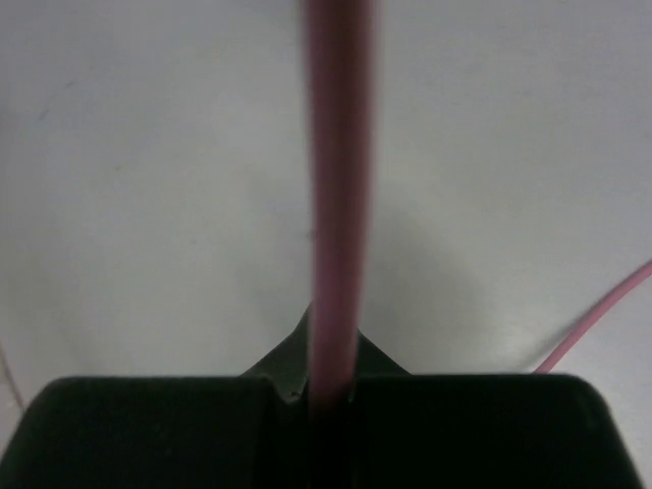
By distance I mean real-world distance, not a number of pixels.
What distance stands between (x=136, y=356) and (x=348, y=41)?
0.23 meters

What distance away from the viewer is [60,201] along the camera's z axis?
0.28m

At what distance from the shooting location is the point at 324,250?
0.748ft

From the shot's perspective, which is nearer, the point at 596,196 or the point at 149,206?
the point at 596,196

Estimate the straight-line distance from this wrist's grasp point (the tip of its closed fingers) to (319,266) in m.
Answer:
0.08

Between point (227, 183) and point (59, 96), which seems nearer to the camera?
point (227, 183)

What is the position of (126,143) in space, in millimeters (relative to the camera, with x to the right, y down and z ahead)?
(-141, -72, 274)

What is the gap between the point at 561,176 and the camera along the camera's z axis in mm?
191

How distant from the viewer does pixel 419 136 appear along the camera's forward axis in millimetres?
215

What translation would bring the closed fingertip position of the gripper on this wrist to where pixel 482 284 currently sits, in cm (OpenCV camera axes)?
(7.5, -0.5, 4.3)

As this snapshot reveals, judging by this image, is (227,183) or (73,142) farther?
(73,142)

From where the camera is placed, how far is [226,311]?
229mm

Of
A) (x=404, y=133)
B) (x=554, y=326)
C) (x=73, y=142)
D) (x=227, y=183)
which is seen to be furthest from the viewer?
(x=73, y=142)

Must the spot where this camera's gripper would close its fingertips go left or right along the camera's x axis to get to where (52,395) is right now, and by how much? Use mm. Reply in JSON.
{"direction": "left", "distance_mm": 22}

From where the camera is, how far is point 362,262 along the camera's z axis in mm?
220

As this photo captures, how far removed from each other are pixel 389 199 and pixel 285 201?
0.196 feet

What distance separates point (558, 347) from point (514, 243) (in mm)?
50

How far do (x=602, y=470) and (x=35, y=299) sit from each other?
1.085 ft

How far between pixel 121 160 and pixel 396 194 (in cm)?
19.1

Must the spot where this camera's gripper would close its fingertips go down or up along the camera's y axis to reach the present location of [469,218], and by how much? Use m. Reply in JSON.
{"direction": "up", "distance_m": 0.038}

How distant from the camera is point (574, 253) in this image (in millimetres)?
183

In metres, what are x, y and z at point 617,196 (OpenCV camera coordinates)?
(0.132, -0.024, 0.182)

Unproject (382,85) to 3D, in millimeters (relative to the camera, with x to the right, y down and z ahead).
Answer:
(29, -92, 228)

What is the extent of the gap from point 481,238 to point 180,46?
0.782ft

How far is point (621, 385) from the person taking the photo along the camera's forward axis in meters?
0.17

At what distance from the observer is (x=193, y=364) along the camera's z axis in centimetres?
22.8

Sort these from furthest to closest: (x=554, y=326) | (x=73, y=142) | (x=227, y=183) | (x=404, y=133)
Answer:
(x=73, y=142), (x=227, y=183), (x=404, y=133), (x=554, y=326)
